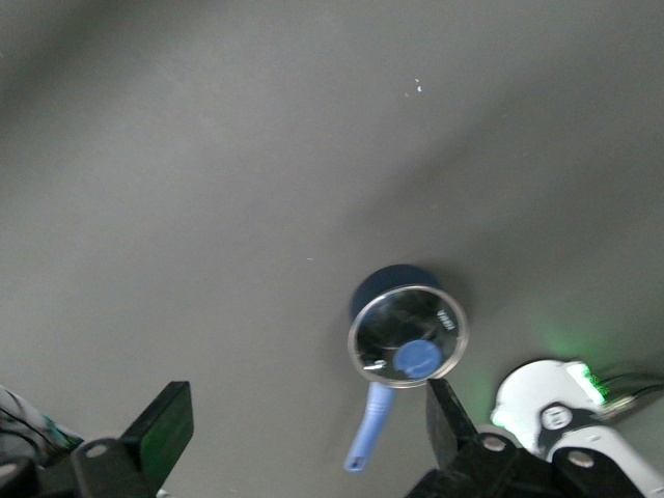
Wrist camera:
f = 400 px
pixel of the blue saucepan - [407, 330]
